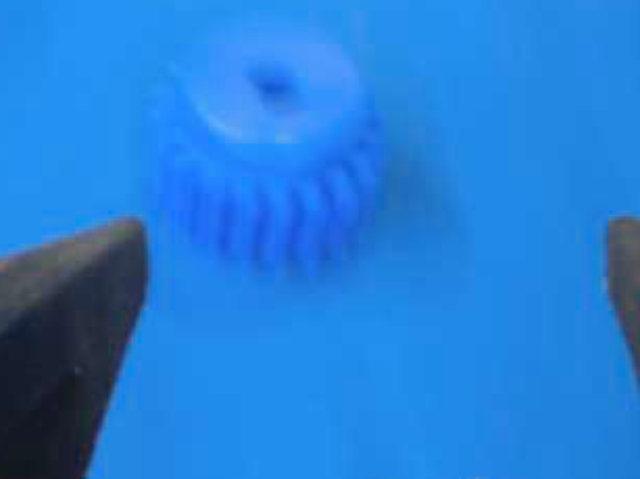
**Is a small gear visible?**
Yes

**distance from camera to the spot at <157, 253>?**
38.1 cm

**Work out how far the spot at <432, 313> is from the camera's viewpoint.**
37.8 cm

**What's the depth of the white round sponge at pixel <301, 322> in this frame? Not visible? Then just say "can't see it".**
can't see it

